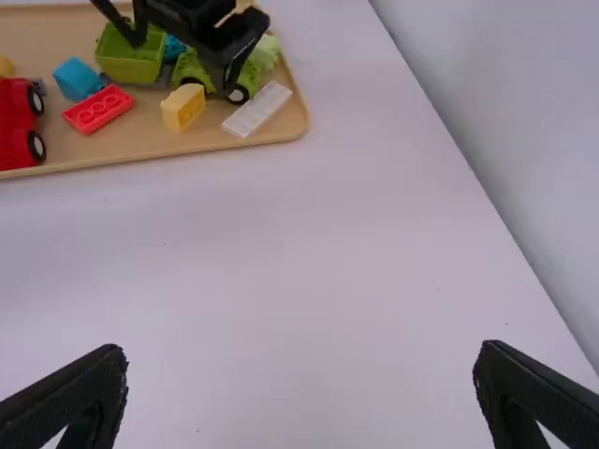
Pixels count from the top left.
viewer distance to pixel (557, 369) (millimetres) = 322
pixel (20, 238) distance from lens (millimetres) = 312
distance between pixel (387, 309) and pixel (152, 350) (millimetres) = 199
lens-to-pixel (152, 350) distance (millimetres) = 282
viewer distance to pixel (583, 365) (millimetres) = 328
